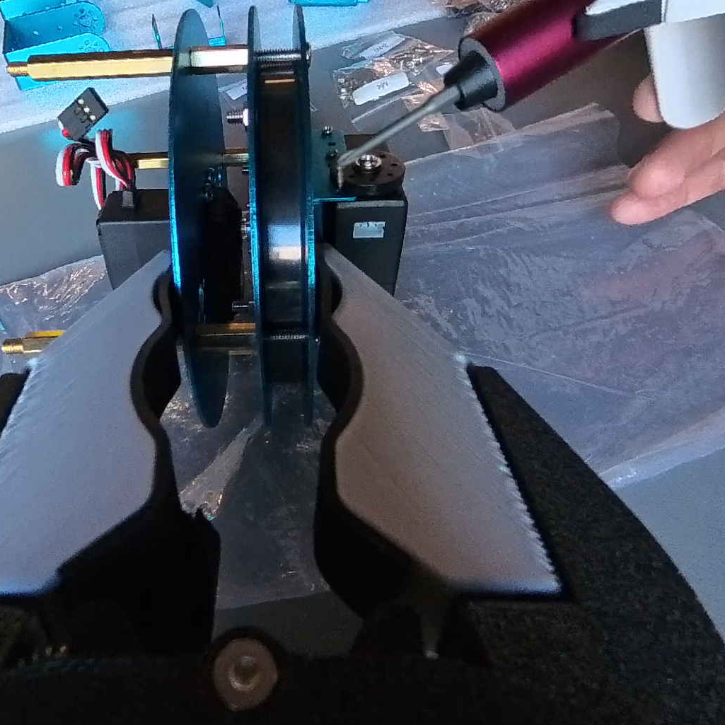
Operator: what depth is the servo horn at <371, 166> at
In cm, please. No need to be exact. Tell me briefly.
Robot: The servo horn at <371, 166> is at a depth of 14 cm.
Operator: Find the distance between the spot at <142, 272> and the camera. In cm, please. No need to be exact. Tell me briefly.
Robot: In this image, the depth of the spot at <142, 272> is roughly 11 cm.
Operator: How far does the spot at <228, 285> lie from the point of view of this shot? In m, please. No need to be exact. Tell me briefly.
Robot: In camera coordinates, the spot at <228, 285> has a depth of 0.15 m.
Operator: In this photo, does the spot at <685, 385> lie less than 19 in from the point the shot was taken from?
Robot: Yes
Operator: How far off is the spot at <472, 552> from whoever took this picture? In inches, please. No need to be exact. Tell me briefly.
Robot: The distance from the camera to the spot at <472, 552> is 3 in.
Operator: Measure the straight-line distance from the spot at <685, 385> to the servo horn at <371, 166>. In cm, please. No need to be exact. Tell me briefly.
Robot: Going straight from the spot at <685, 385> to the servo horn at <371, 166> covers 13 cm.
